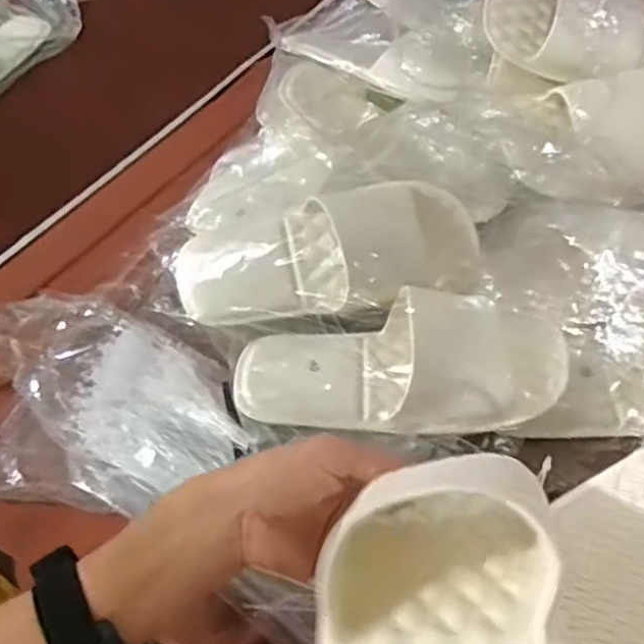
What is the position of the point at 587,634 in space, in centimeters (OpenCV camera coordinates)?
(12.2, 14.3, 32.0)

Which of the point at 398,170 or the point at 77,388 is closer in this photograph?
the point at 77,388

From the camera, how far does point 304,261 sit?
55.1 cm

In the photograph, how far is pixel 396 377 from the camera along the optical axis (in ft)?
1.596

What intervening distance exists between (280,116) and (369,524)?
0.431 metres

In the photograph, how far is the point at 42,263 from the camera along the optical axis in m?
0.692

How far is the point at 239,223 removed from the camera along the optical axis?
635 millimetres

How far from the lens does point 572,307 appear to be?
519 millimetres

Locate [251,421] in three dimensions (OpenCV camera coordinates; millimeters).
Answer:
(-48, 68, 484)

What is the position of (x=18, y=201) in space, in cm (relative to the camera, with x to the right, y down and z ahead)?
(-39.6, -15.8, 92.8)

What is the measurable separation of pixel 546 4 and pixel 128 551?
1.953 ft

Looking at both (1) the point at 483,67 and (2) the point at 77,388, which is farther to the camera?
(1) the point at 483,67

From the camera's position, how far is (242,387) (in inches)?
20.12

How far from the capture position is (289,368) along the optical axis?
0.520m

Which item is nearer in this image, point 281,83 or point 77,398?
point 77,398

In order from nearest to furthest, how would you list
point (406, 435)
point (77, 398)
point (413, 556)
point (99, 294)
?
point (413, 556), point (406, 435), point (77, 398), point (99, 294)

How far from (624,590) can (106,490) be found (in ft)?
1.088

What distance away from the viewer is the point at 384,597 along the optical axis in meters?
0.314

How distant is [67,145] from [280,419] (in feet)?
2.088

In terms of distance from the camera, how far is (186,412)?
0.509 metres

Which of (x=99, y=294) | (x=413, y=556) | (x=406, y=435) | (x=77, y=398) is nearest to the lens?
(x=413, y=556)

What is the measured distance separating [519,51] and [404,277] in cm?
28.2

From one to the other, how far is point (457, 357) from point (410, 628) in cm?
22.3
